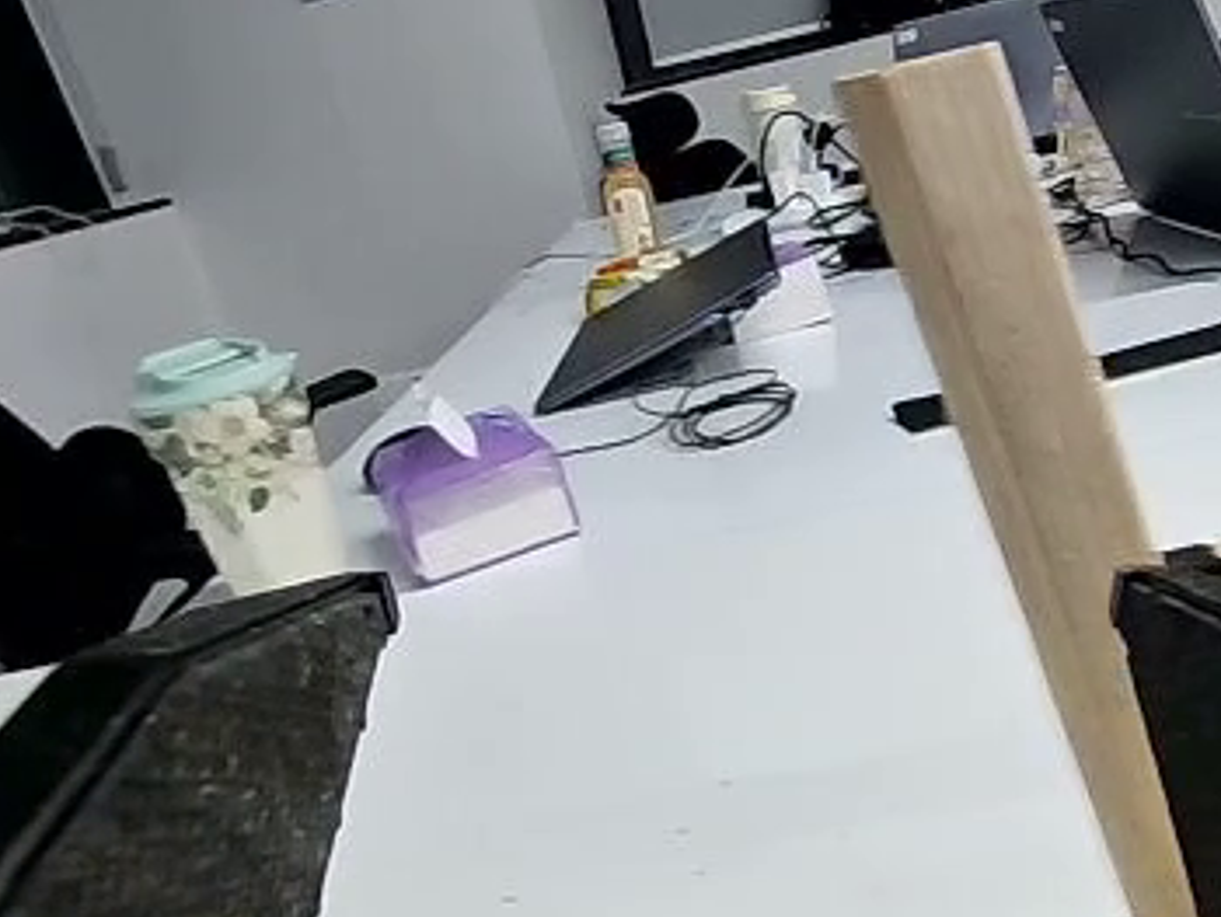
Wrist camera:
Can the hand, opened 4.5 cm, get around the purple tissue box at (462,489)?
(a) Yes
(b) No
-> (b)
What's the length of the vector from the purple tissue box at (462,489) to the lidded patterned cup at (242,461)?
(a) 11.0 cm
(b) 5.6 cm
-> (a)
